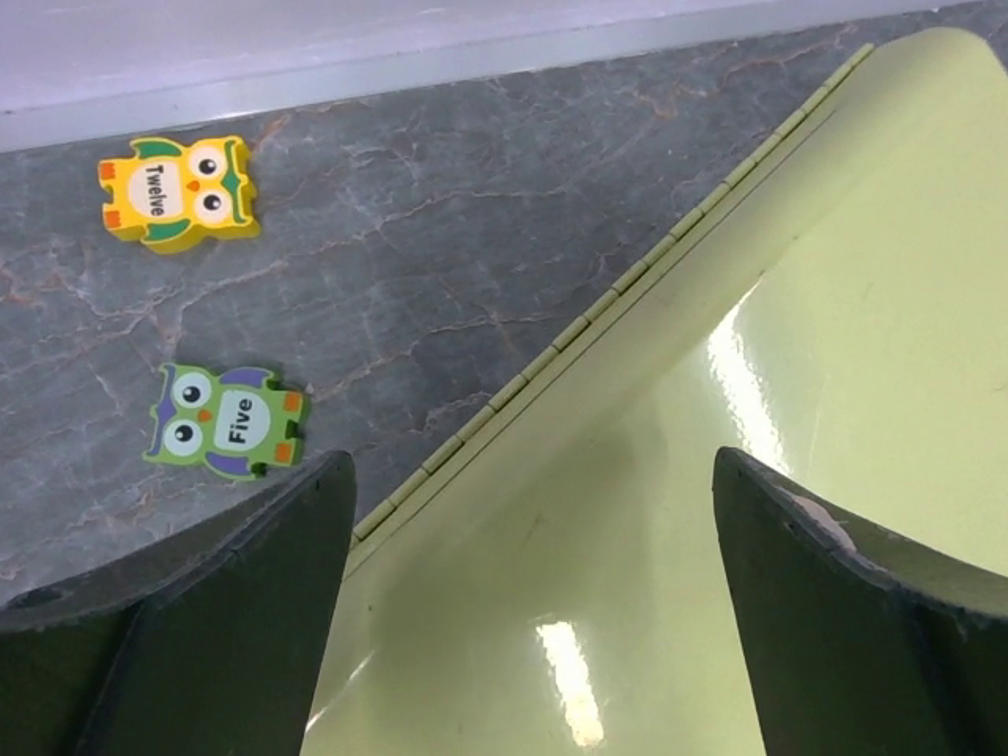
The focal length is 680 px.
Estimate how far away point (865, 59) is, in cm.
21.5
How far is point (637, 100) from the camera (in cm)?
39.8
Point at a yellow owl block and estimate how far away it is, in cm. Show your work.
Pixel: (178, 188)
Opposite edges: (110, 199), (253, 187)
Size in pixels = √((253 − 110)² + (199 − 187)²) = 144 px
Physical size ≈ 6.7 cm
Distance = focal length × physical size ÷ size in pixels = 680 × 6.7 ÷ 144 = 31.6 cm
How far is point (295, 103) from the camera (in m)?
0.373
